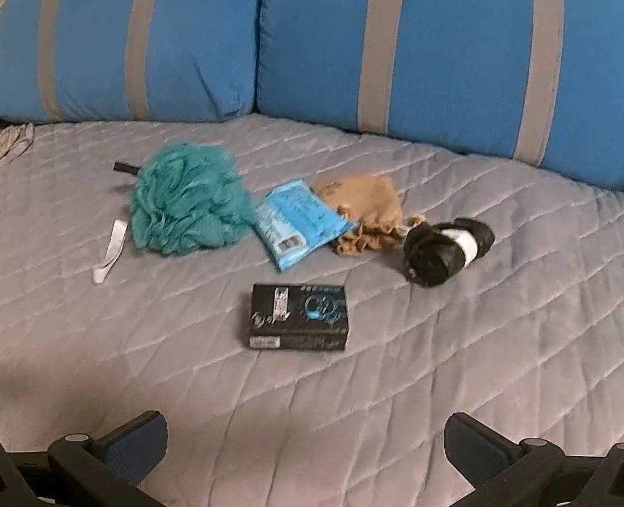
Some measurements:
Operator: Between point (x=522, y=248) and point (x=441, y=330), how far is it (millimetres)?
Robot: 151 millimetres.
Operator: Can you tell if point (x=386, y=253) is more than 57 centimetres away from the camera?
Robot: No.
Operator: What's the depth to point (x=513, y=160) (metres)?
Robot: 0.527 metres.
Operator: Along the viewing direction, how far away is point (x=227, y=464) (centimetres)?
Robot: 24.8 centimetres.
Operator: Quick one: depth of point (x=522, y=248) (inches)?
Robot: 15.7 inches.
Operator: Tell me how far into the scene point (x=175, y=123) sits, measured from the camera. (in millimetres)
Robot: 669 millimetres.
